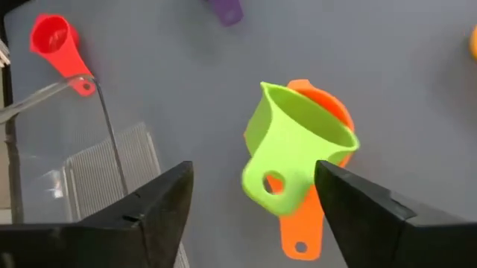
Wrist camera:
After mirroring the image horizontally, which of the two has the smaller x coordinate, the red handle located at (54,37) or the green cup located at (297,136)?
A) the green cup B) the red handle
A
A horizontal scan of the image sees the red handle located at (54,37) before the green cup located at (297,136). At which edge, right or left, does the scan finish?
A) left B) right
B
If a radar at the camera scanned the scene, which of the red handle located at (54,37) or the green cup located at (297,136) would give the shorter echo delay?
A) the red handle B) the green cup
B
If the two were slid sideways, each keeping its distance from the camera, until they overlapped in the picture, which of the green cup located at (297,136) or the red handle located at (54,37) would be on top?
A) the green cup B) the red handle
A
